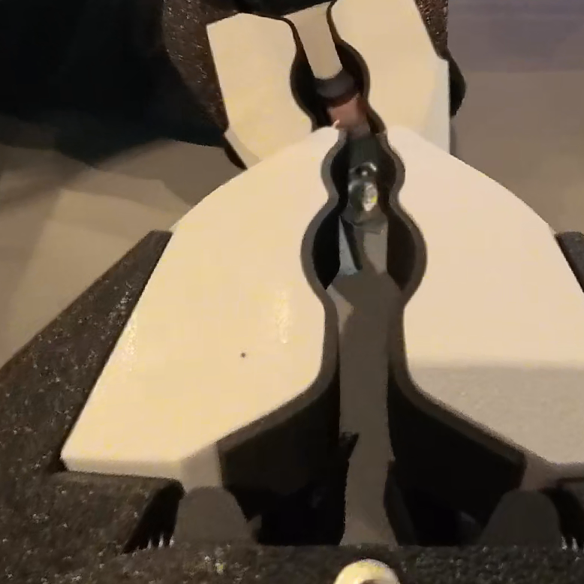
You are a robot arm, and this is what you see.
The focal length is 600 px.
In camera coordinates, point [562, 215] has a depth of 25.3 centimeters.
The distance from the camera to point [89, 370] is 7.9 centimeters.
The photo places point [442, 44] at a depth of 16.4 centimeters.
The depth of point [142, 410] is 7.4 centimeters.
The z-distance from the camera to point [210, 159] is 28.3 centimeters.
The vector from point [142, 410] to point [442, 44] has a length of 13.9 centimeters.
